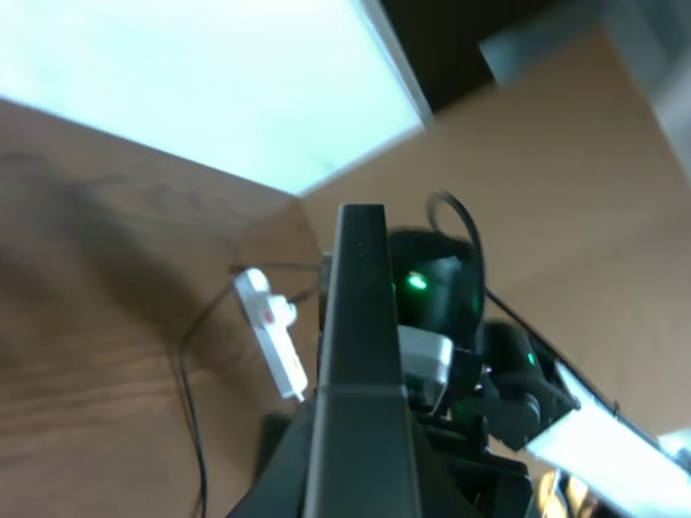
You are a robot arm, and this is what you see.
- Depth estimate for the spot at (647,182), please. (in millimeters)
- 902 millimeters
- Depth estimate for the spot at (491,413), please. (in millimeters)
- 293 millimeters
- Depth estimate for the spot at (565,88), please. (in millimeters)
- 958 millimeters
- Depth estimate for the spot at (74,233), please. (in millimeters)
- 505 millimeters
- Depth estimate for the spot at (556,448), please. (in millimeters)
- 314 millimeters
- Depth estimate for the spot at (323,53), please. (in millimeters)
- 676 millimeters
